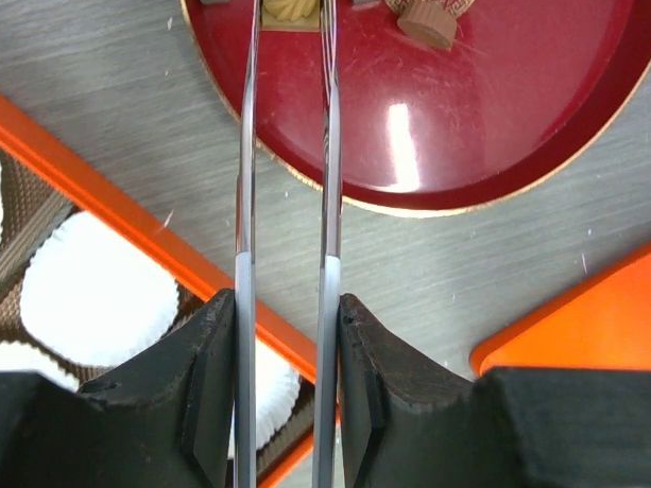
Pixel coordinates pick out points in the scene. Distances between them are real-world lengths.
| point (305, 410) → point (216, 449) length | 0.220 m |
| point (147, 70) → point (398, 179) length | 0.173 m |
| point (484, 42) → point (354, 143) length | 0.105 m |
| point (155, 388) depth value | 0.069 m |
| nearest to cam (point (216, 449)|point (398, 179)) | Point (216, 449) |
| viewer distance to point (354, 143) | 0.300 m |
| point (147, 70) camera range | 0.266 m |
